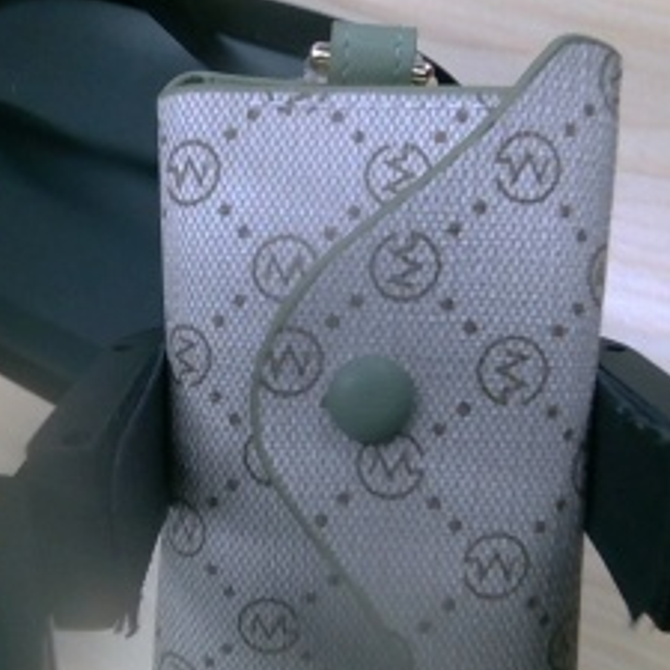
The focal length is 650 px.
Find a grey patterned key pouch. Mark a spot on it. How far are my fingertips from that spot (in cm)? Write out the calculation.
Where the fingertips would meet: at (353, 370), depth: about 11.2 cm
Grey patterned key pouch: at (388, 209), depth: about 7.5 cm
Forward = object depth - fingertip depth = 7.5 - 11.2 = -3.7 cm
Right of the fingertips: about 0.1 cm
Down from the fingertips: about -2.1 cm
Distance = sqrt(forward^2 + right^2 + down^2) = sqrt((-3.7)^2 + 0.1^2 + (-2.1)^2) = 4.3 cm
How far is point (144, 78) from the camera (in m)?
0.252
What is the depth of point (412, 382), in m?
0.078
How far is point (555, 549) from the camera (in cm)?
7.9
